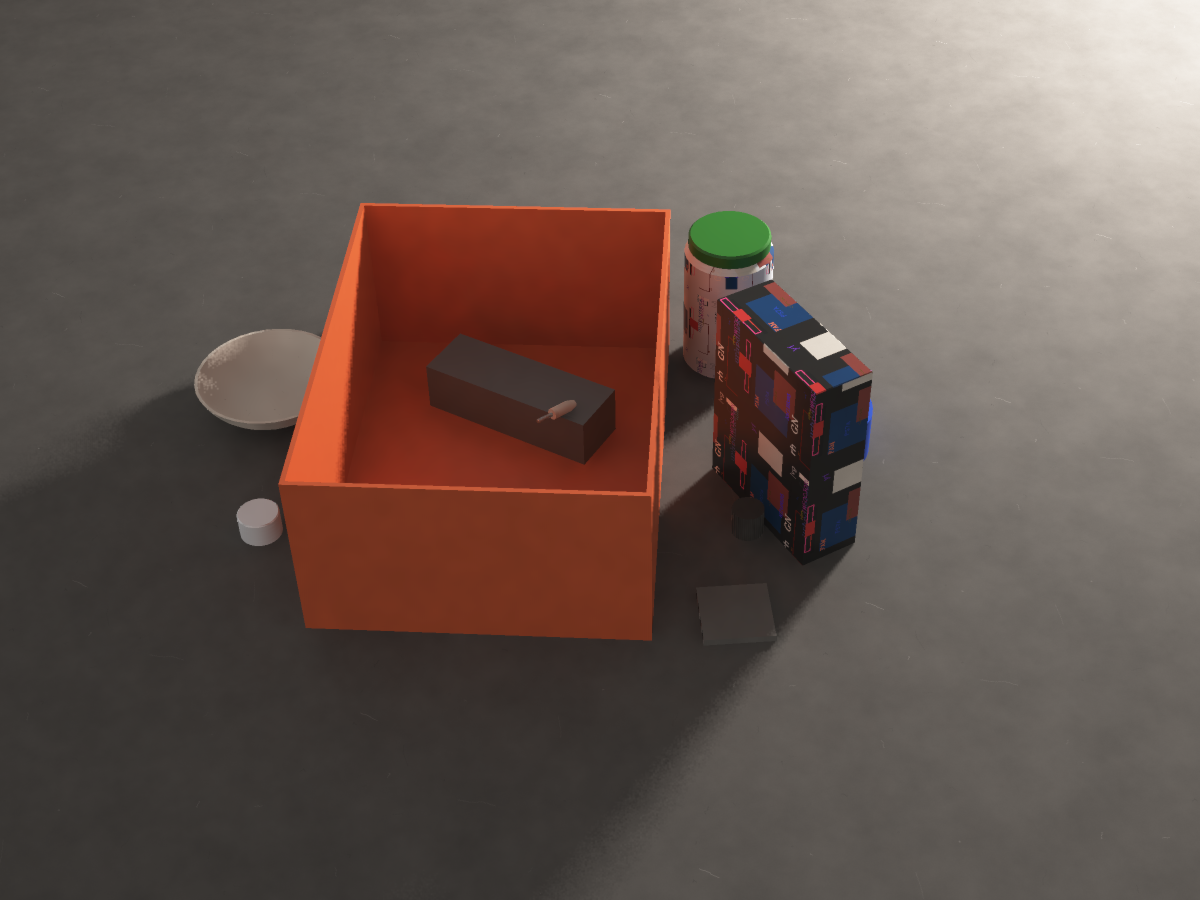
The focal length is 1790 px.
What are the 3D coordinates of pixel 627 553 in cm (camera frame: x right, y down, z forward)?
(2.2, 8.5, 146.1)

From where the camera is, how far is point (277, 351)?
1806mm

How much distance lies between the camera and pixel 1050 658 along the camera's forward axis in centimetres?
150.6

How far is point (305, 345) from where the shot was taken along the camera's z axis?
5.908ft

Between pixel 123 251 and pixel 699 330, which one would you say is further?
pixel 123 251

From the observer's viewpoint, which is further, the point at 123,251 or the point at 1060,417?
the point at 123,251

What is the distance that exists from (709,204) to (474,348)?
1.332ft

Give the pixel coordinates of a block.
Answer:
(521, 398)

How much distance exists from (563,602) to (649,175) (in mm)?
720

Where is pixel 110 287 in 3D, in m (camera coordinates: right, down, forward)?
(-0.527, -0.175, 1.923)

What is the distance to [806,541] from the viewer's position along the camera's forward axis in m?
1.57

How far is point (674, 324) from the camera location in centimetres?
185.6

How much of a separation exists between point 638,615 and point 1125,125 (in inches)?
39.42

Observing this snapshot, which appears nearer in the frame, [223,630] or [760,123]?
[223,630]

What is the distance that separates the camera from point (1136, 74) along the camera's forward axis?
2.21m

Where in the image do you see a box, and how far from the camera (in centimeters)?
(789, 419), 151.5 centimeters

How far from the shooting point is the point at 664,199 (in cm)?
202.7

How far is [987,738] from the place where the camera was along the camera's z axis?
1.44 metres

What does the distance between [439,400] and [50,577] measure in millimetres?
401
